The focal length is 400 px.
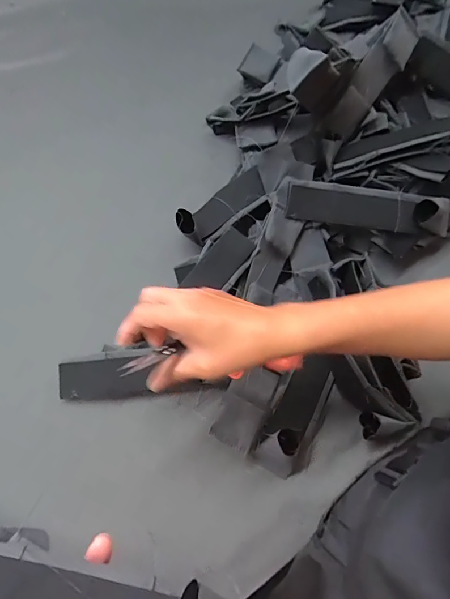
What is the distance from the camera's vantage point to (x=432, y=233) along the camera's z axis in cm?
47.7

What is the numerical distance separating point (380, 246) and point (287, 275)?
11.8cm

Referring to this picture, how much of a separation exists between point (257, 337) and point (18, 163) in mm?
452

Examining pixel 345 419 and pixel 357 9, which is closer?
pixel 345 419

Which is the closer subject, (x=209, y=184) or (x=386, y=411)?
(x=386, y=411)

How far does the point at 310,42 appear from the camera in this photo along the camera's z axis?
0.496 meters

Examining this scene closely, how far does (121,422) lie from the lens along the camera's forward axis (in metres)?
0.417

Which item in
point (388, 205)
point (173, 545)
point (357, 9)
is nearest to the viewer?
point (173, 545)

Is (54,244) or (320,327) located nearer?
(320,327)

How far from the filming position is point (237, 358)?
0.290 meters

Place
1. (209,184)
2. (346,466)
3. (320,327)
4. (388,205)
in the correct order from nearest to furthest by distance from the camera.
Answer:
(320,327)
(346,466)
(388,205)
(209,184)

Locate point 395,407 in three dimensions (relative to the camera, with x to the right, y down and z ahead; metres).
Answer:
(0.172, 0.109, 0.407)

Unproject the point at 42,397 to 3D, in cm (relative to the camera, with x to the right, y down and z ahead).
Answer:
(-20.3, 10.9, 43.7)

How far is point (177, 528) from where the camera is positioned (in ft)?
1.266

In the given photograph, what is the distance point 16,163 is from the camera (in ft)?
1.762

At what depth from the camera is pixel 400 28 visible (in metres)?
0.474

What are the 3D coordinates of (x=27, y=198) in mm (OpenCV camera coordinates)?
(-262, -134, 516)

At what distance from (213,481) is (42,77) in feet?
1.946

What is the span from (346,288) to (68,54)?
1.717 ft

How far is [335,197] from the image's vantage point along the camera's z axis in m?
0.464

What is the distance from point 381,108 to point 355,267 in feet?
0.746

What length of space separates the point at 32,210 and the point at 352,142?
0.431m

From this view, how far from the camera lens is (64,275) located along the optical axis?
1.672ft
